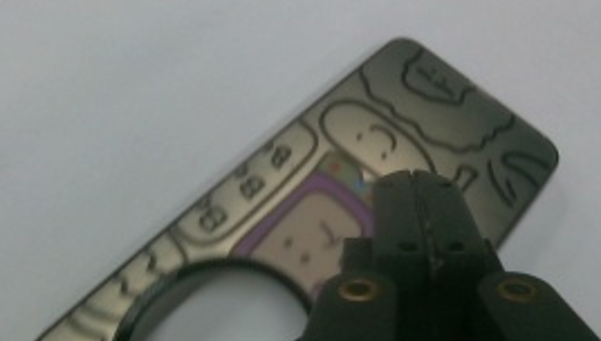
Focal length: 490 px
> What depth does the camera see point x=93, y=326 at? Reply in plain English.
Roughly 14.3 centimeters.
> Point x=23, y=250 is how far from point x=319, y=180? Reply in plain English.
They're about 9.1 centimeters apart.
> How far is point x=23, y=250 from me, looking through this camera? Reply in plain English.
About 15.6 centimeters.
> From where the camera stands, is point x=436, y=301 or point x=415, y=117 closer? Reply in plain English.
Should be point x=436, y=301.
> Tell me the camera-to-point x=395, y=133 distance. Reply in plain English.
Estimated at 16.6 centimeters.
